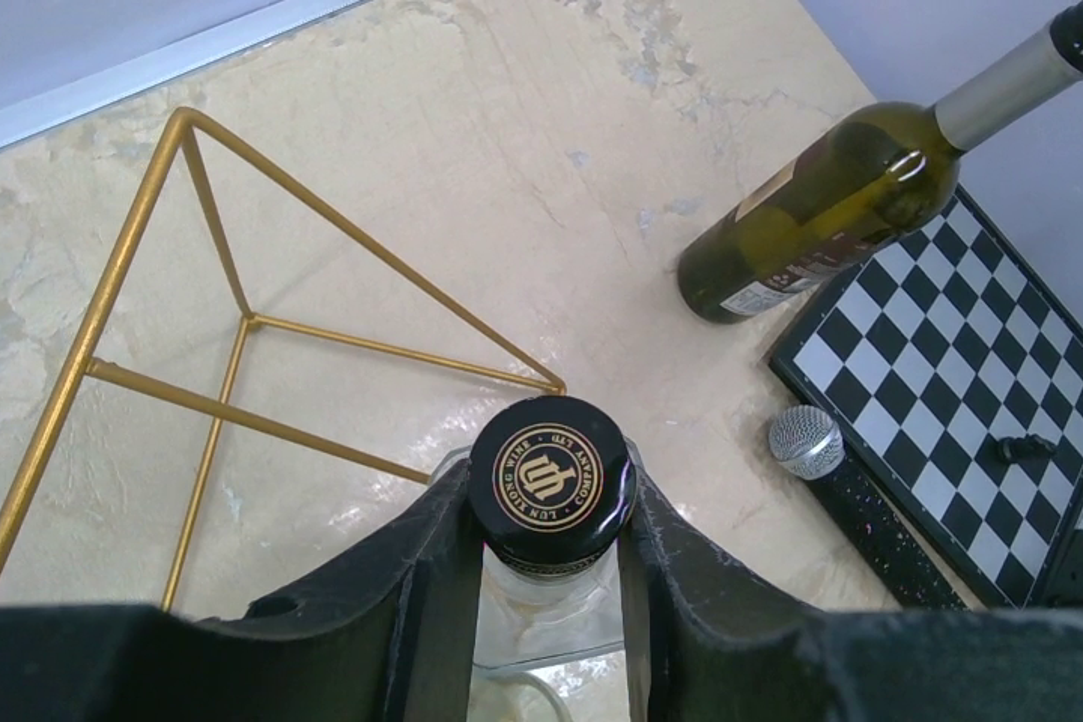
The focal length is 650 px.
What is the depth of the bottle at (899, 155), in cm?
34.6
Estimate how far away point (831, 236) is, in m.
0.37
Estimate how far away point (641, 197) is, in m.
0.51
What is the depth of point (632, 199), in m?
0.51
